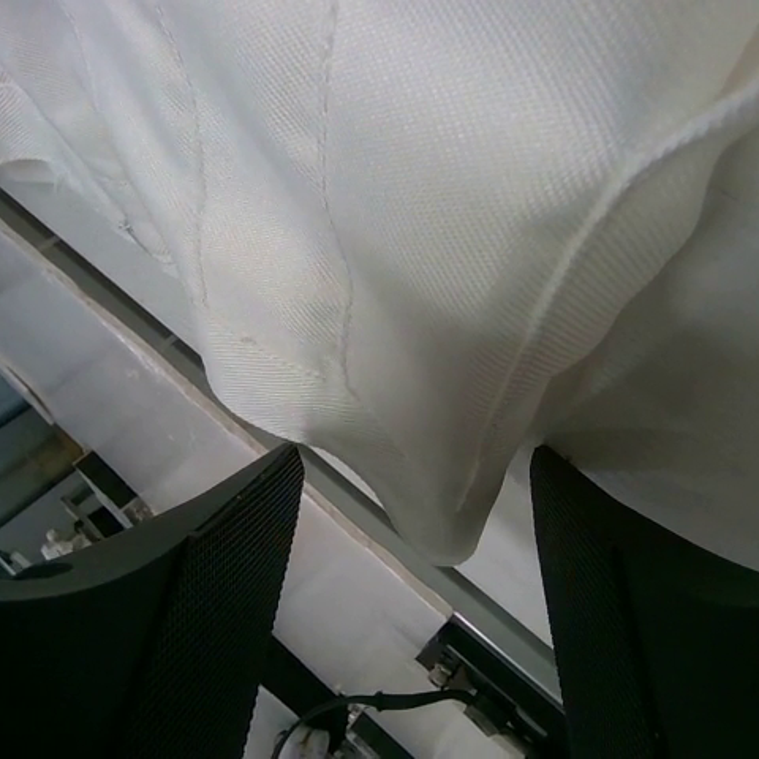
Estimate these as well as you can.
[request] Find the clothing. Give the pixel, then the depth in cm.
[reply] x=408, y=190, 9.3 centimeters
